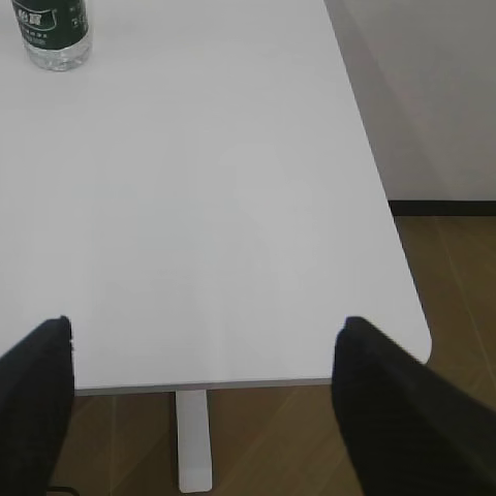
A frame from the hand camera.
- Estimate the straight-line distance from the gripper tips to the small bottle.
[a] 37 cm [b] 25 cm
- a
